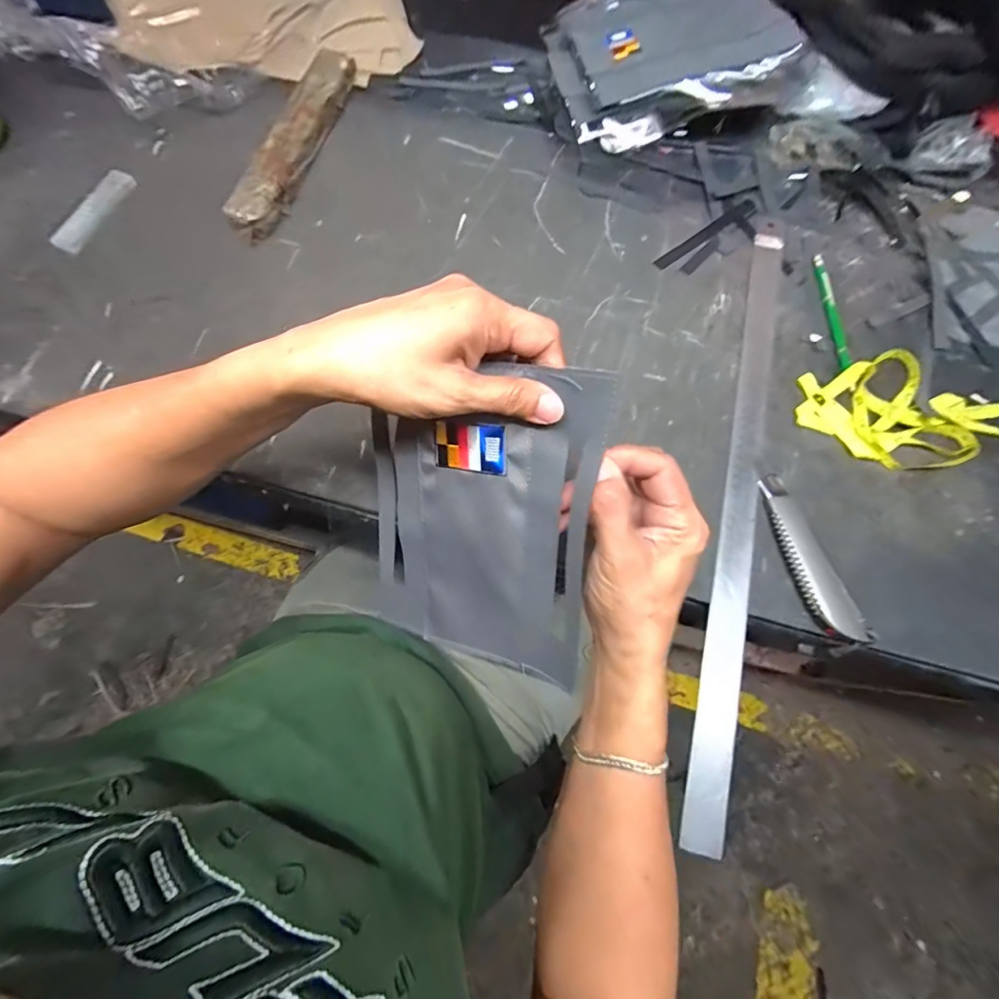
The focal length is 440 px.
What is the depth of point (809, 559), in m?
0.363
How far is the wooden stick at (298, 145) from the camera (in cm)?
49.5
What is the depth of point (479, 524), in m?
0.294
